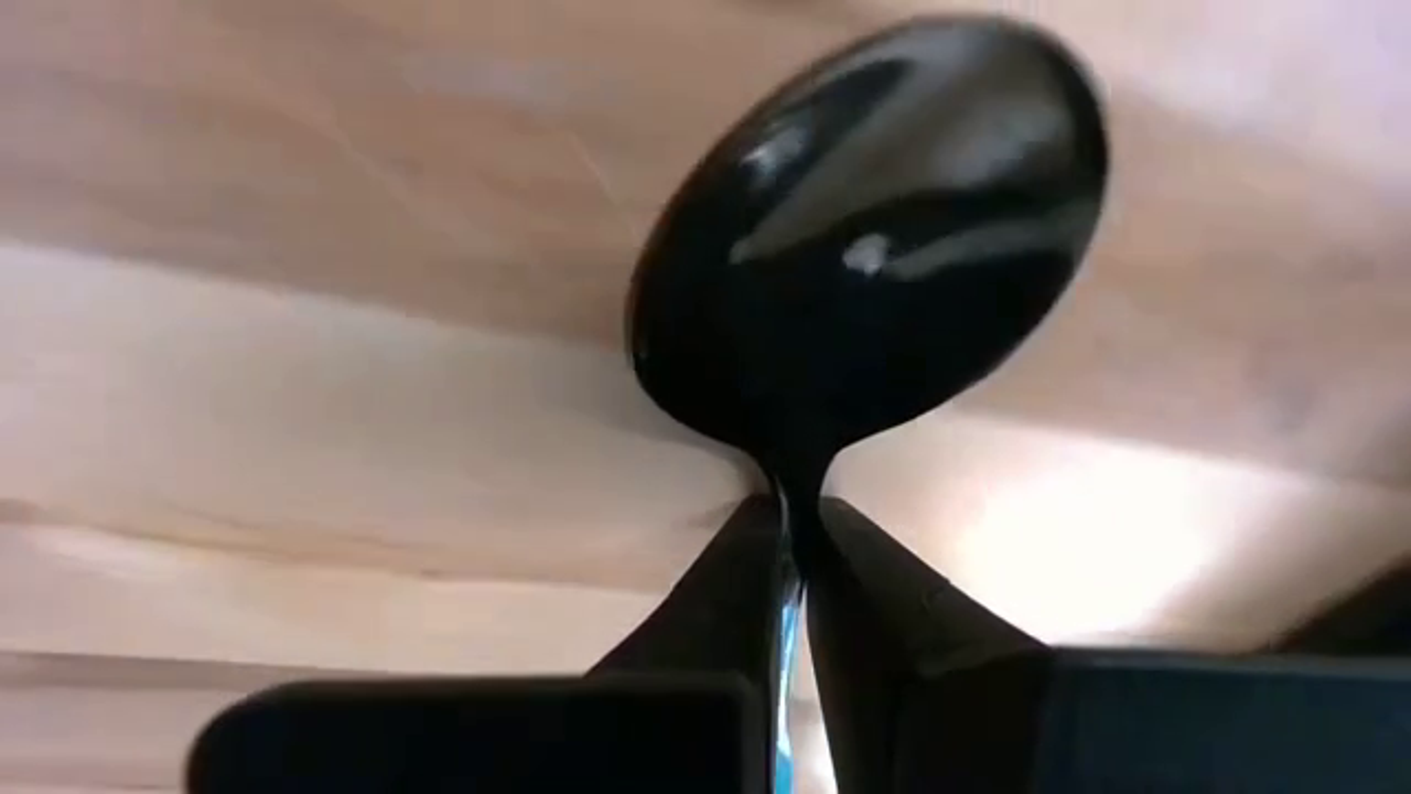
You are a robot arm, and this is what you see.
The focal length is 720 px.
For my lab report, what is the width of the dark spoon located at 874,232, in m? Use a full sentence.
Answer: The estimated width of the dark spoon located at 874,232 is 0.059m.
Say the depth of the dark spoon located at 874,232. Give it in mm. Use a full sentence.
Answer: The estimated depth of the dark spoon located at 874,232 from the camera is 78mm.
